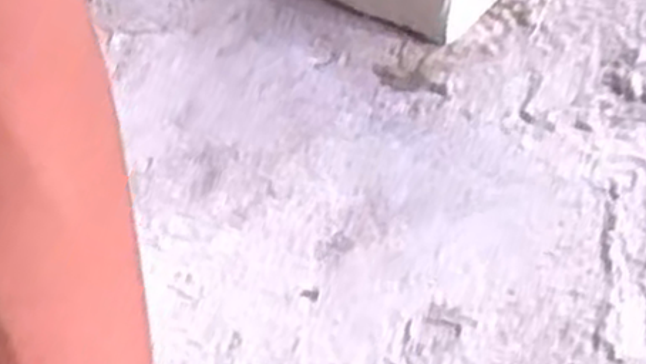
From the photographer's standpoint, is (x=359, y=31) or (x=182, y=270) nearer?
(x=182, y=270)

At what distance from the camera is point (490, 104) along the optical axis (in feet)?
2.20

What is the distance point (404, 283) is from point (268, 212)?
91 millimetres

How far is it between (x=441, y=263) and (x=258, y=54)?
0.639 ft

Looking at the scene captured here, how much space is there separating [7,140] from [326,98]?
40.2cm

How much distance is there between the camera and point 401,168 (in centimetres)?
63.8

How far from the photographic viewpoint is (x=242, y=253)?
1.965ft

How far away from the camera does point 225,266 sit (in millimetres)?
593

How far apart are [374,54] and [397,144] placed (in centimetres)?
7.9

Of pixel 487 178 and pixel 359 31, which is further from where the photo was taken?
pixel 359 31

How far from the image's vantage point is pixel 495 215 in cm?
62.1

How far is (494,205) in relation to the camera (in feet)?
2.05

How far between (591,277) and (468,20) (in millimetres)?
201

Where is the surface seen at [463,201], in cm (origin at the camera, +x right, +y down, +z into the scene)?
(8.1, 1.1, 62.5)

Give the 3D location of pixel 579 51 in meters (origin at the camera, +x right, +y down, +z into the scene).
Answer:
(0.167, -0.085, 0.703)

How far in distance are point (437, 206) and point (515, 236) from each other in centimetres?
4.7

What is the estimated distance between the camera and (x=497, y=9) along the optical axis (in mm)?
722

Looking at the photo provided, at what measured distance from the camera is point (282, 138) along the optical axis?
651 millimetres

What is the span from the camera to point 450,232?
61.0cm

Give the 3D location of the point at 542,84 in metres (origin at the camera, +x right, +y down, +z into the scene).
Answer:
(0.139, -0.062, 0.680)
